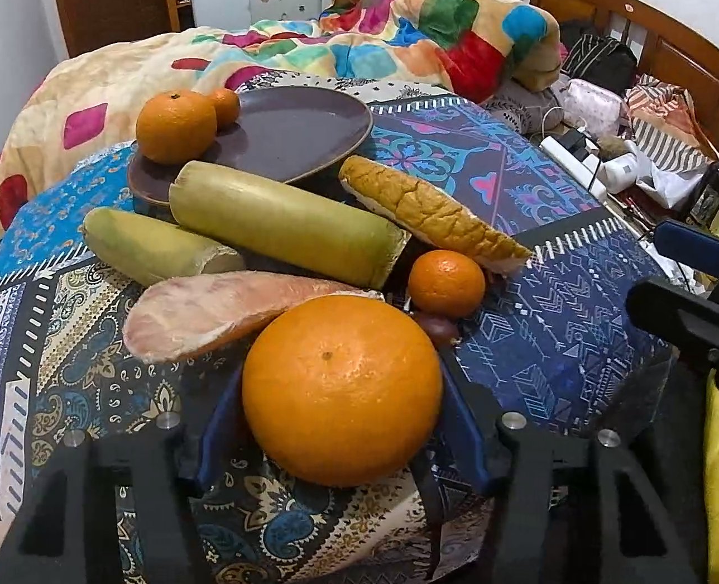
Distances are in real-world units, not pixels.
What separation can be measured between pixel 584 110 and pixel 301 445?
1006 millimetres

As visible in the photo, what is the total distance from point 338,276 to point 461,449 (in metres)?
0.088

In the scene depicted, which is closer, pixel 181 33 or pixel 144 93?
pixel 144 93

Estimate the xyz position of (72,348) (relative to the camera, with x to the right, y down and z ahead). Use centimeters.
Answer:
(-15.4, 3.4, 13.5)

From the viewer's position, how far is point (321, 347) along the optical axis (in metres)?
0.091

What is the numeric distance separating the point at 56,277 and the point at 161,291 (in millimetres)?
149

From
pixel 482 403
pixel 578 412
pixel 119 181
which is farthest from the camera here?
pixel 119 181

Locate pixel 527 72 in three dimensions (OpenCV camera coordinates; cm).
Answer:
(38.7, -48.0, 58.7)

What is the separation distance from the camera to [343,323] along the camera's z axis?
97mm

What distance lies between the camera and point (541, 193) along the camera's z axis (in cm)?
21.9

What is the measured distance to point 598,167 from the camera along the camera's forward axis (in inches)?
20.01

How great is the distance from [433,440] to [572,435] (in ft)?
0.233

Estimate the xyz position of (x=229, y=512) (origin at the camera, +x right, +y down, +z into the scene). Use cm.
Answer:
(-4.4, 7.9, 9.7)

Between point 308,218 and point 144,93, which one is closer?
point 308,218

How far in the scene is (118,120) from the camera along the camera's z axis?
1.262 feet

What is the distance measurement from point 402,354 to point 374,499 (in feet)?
0.188

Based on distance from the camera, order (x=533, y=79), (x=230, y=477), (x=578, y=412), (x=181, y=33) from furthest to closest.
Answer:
(x=181, y=33) → (x=533, y=79) → (x=578, y=412) → (x=230, y=477)

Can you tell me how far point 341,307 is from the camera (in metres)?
0.104

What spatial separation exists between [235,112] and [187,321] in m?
0.236

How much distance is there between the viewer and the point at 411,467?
111mm

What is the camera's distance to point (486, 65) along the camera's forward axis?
0.512 meters

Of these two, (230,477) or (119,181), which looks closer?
(230,477)

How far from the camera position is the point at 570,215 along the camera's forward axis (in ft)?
0.676
